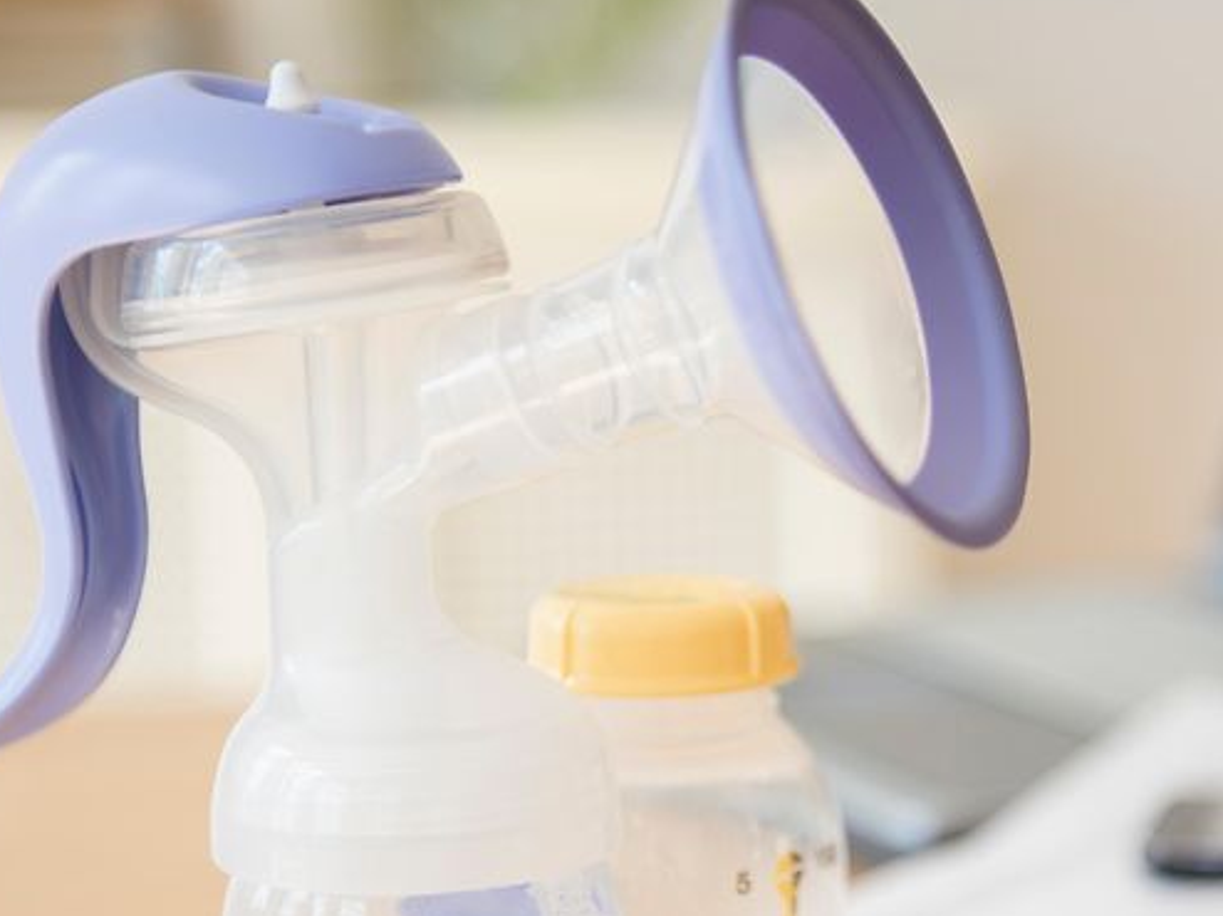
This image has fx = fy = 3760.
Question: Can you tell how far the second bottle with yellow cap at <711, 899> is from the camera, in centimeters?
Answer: 67.9 centimeters

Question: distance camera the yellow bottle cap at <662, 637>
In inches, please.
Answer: 26.1 inches

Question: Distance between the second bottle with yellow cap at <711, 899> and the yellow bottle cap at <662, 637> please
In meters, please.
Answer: 0.051 meters

